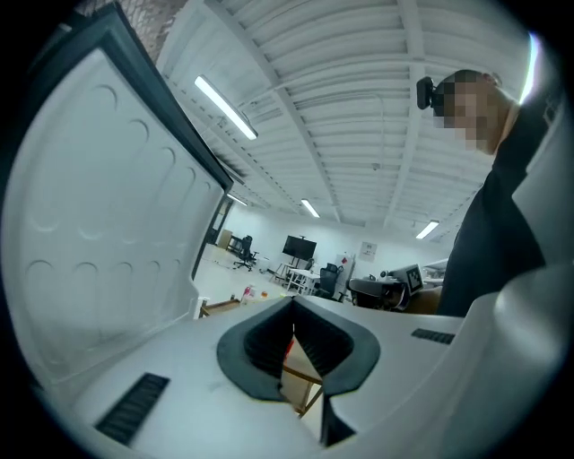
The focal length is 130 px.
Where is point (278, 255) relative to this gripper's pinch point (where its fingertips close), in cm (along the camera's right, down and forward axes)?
(-43.6, 102.3, 493.4)

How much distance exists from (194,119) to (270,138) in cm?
178.5

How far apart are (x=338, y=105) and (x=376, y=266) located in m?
4.323

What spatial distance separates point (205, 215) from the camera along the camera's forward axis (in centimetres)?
30.1

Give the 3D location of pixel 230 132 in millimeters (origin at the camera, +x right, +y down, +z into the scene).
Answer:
(-1292, -2051, 2435)

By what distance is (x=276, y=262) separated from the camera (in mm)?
4957

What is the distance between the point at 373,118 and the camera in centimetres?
129.5

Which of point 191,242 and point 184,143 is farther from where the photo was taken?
point 191,242

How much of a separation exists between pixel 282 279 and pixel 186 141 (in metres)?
4.640

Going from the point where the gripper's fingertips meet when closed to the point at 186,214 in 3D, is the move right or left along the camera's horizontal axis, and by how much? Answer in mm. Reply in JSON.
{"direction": "left", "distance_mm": 226}

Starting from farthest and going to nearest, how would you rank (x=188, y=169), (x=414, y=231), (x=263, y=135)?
(x=414, y=231) → (x=263, y=135) → (x=188, y=169)

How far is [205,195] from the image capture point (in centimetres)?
28.4

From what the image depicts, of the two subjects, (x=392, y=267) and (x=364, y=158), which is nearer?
(x=364, y=158)

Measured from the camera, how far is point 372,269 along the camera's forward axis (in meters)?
3.817

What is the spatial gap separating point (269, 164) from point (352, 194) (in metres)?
2.246

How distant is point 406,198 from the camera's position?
242.6 cm

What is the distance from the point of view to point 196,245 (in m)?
0.298

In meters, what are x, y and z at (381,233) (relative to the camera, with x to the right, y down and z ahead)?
(3.124, 0.232, 4.088)

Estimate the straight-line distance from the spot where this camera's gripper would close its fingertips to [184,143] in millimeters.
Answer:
277

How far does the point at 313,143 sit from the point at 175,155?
245.3 cm

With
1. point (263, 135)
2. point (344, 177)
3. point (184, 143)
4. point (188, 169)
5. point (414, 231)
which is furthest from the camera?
point (414, 231)

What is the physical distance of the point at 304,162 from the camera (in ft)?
9.037

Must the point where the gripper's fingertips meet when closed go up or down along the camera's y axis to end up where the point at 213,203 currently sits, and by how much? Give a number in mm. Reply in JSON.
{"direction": "up", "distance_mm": 113}

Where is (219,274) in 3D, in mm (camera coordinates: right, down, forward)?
(-1677, 1147, 2907)

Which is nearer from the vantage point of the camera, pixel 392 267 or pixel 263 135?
pixel 263 135

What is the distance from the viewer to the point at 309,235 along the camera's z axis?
5038mm

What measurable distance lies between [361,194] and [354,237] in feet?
6.163
